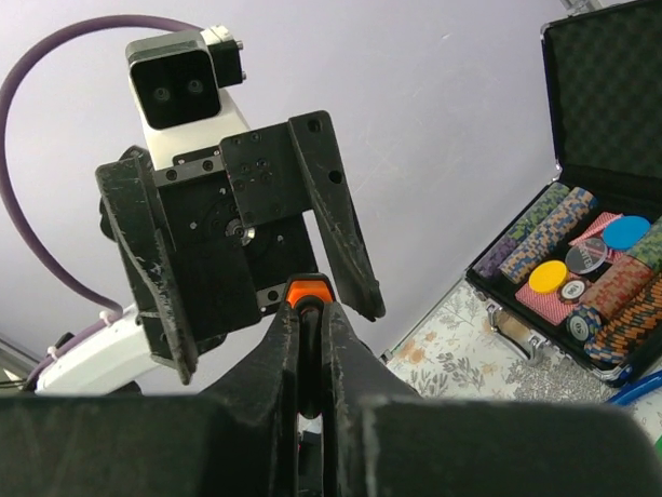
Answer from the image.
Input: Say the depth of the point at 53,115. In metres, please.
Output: 0.644 metres
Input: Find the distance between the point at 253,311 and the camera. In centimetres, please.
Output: 25.0 centimetres
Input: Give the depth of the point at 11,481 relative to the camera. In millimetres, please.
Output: 30 millimetres
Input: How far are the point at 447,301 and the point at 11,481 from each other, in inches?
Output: 30.3 inches
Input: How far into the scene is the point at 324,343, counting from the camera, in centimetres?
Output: 10.7 centimetres
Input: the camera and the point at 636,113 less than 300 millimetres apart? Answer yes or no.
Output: No
